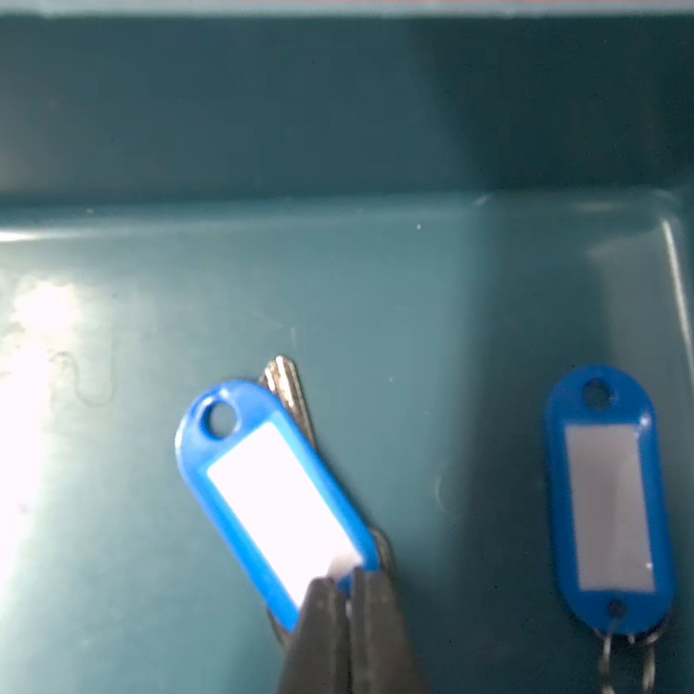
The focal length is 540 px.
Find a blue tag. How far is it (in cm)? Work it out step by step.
Pixel: (602, 424)
Edge pixels: (551, 508), (662, 494)
Apparent size = sqrt((662 - 551)^2 + (508 - 494)^2) = 112 px
True size ≈ 2.2 cm
Depth = focal length * true size / apparent size = 540 * 2.2 / 112 = 10.6 cm
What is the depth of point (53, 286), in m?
0.10
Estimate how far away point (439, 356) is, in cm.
11.3
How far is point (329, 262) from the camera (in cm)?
11.4
